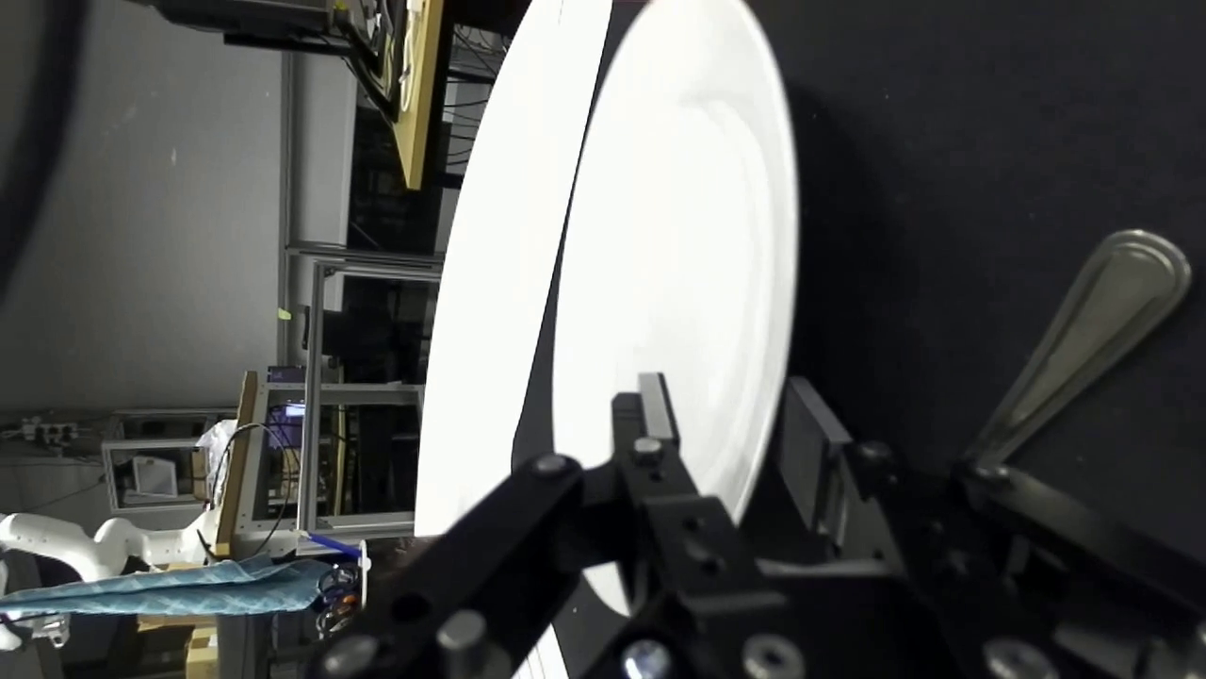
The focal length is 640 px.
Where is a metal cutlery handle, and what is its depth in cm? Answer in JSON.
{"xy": [1083, 343], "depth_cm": 13.5}
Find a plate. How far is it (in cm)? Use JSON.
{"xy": [660, 245], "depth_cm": 29.7}
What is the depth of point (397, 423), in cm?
283.3
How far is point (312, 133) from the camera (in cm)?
384.1
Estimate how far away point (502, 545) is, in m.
0.10
